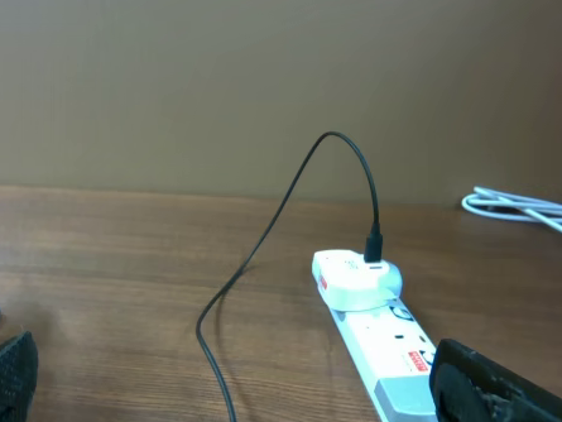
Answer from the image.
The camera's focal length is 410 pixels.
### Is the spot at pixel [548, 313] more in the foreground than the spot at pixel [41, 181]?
yes

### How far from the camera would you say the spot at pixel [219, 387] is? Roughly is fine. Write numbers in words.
thirty-one centimetres

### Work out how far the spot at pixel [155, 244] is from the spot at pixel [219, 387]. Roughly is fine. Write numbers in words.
twenty-three centimetres

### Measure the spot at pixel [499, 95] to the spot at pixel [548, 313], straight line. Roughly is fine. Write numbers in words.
thirty-one centimetres

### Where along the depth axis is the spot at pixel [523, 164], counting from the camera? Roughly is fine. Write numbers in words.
sixty-five centimetres

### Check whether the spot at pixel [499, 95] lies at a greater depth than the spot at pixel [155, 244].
yes

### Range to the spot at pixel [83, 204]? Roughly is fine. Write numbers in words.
fifty-eight centimetres

